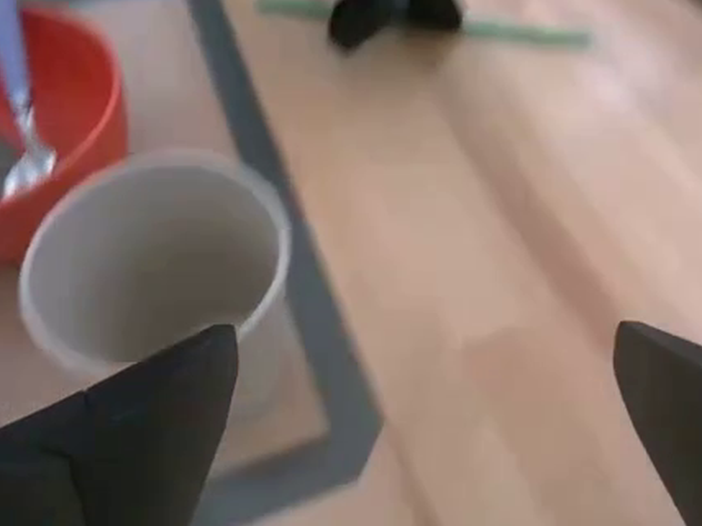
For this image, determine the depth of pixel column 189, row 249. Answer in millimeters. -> 230 mm
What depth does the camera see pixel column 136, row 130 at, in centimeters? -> 34.7 cm
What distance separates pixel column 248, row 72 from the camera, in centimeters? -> 37.3 cm
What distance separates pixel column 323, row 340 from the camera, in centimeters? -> 27.4 cm
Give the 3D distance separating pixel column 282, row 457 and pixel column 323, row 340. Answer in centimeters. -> 6.0 cm
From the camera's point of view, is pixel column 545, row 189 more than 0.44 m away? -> nope
